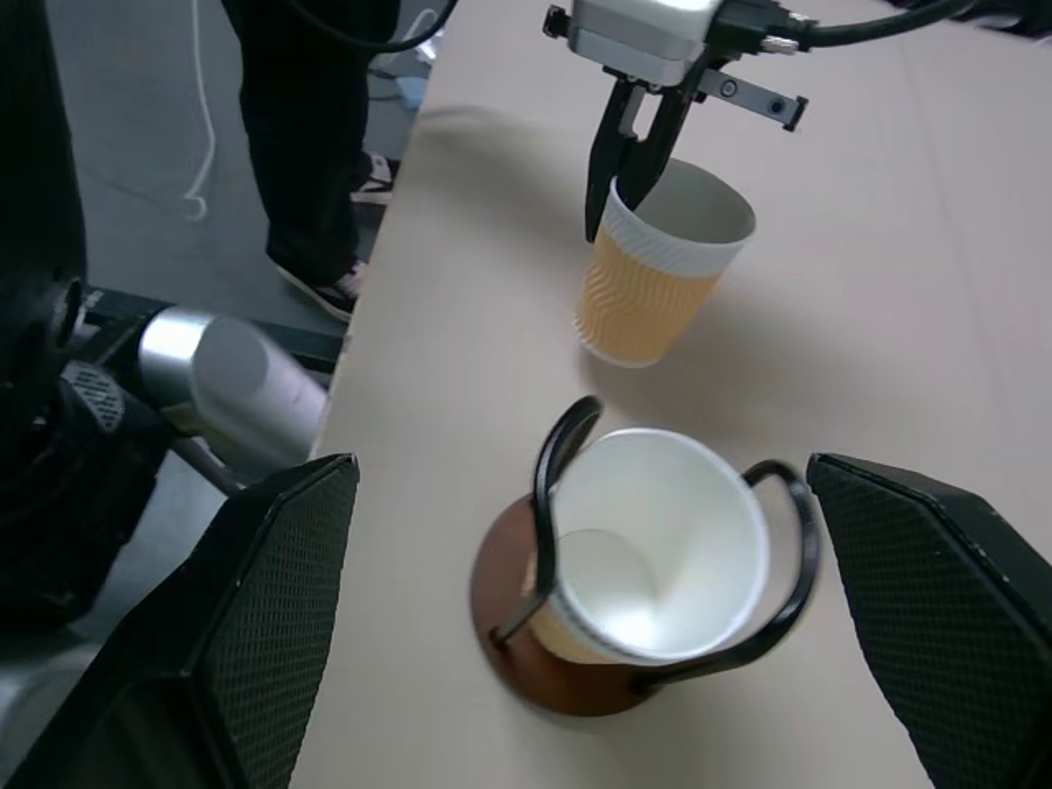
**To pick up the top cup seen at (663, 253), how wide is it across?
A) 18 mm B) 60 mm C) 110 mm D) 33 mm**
B)

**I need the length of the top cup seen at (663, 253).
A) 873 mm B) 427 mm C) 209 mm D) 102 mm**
D)

